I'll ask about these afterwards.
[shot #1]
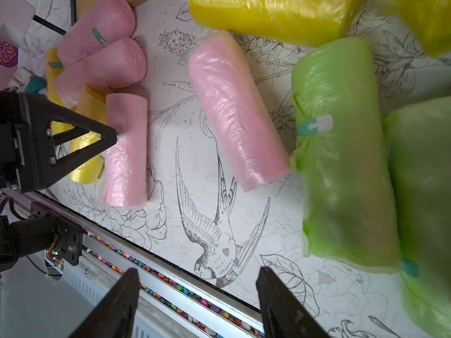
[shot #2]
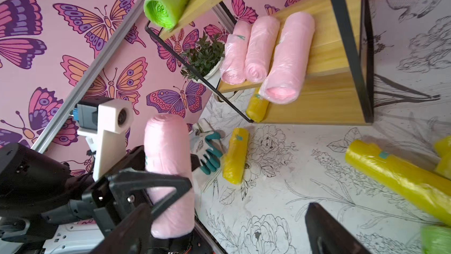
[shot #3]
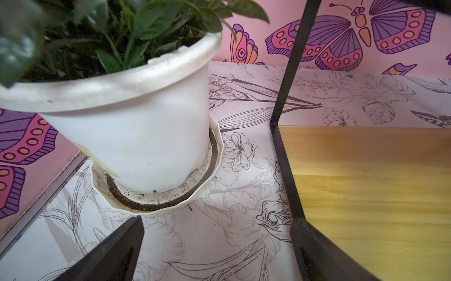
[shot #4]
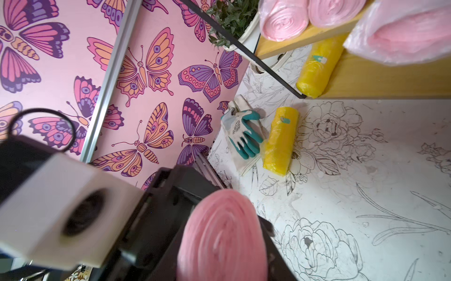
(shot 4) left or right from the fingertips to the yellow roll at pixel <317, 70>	right
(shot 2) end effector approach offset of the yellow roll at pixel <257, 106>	393 millimeters
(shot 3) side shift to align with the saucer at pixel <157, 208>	left: 66 millimeters
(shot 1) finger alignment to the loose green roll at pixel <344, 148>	right: 96 millimeters, then up: 42 millimeters
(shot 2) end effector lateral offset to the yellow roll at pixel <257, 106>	right: 79 millimeters
